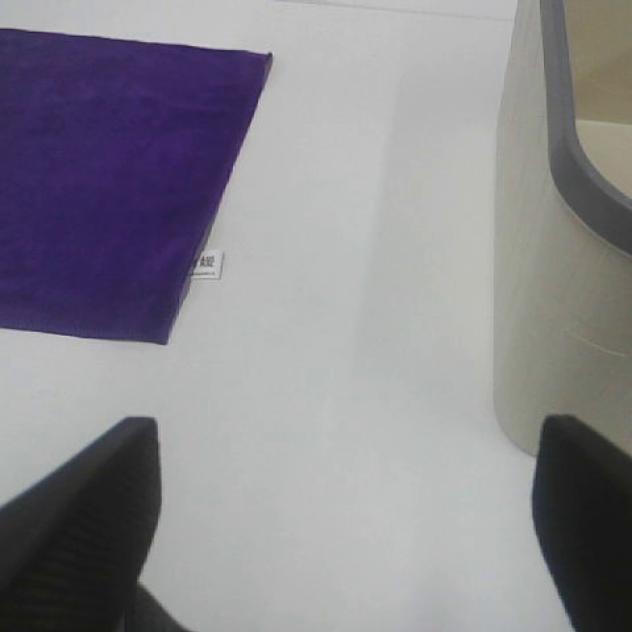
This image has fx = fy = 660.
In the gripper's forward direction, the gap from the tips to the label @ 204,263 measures 35.1 cm.
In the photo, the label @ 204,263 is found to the left of the gripper.
